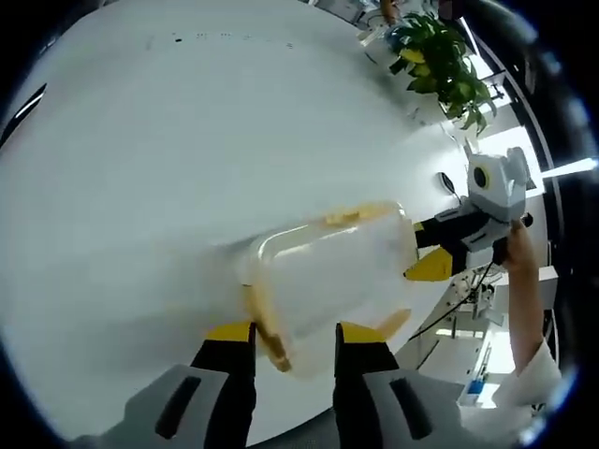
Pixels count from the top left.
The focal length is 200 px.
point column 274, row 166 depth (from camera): 0.196 metres.
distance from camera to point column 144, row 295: 0.121 metres.
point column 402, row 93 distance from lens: 0.412 metres.
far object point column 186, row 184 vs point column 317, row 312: Point column 317, row 312.
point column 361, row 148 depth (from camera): 0.270 metres.
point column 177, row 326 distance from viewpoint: 0.130 metres.
